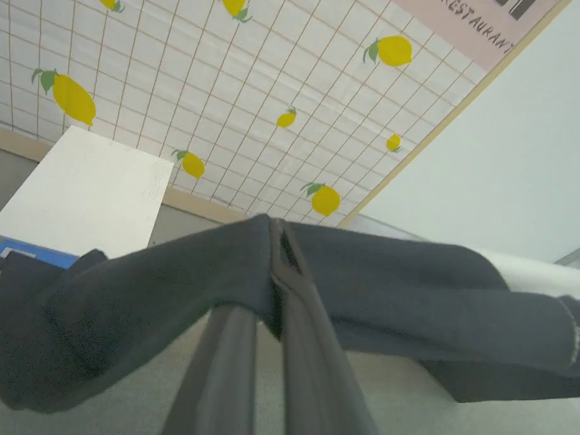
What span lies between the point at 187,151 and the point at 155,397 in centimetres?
55.4

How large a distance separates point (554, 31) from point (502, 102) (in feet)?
0.595

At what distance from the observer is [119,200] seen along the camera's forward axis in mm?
550

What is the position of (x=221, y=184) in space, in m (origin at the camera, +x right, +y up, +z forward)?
(-0.168, 0.081, 0.749)

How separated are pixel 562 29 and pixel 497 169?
1.363ft

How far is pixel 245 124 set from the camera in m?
0.635

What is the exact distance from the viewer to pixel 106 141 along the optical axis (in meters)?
0.622

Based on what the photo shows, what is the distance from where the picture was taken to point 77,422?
0.175 metres

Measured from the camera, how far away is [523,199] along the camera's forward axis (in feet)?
3.779

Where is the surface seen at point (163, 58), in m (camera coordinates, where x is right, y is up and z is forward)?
(-0.225, 0.284, 0.524)

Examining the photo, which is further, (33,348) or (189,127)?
(189,127)

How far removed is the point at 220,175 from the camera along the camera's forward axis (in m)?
0.725

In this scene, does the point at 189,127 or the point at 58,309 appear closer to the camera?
the point at 58,309

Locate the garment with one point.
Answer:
(137, 290)

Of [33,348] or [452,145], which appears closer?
[33,348]

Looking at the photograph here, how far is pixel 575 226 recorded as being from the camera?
1.294 meters

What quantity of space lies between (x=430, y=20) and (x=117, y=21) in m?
0.524

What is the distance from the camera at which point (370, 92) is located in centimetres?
61.3
